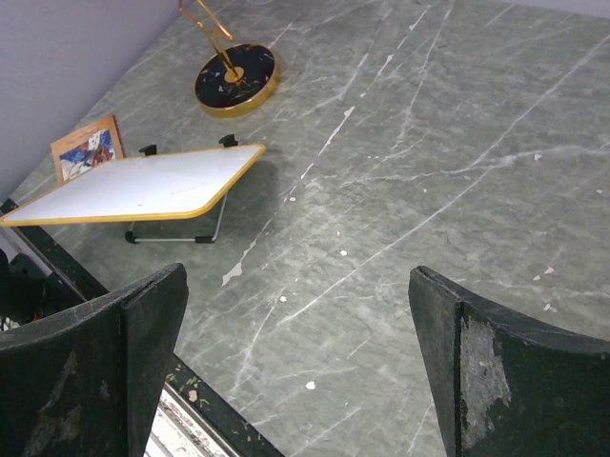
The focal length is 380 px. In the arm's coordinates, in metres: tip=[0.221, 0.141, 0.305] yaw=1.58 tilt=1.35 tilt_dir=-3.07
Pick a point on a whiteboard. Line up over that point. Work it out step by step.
Whiteboard: pixel (181, 185)
Spot straight below the gripper: (382, 358)
Offset right in the picture ≈ -0.217 m
Offset up in the picture ≈ 0.195 m
Picture right, in the arm's axes = (cos(yaw), sin(yaw)) = (cos(1.58), sin(1.58)) = (-0.009, 1.000)
Picture up, in the arm's axes = (-sin(yaw), cos(yaw)) = (-1.000, -0.009)
Move = offset right × picture right + offset up × picture up = -0.217 × (-0.009, 1.000) + 0.195 × (-1.000, -0.009) = (-0.193, -0.219) m
Target = tip + move = (0.221, 0.141) + (-0.193, -0.219) = (0.028, -0.078) m
Length of the move = √((-0.193)² + (-0.219)²) = 0.292 m
Lined up before the move (within 0.02 m)? 0.292 ≥ 0.02, so no
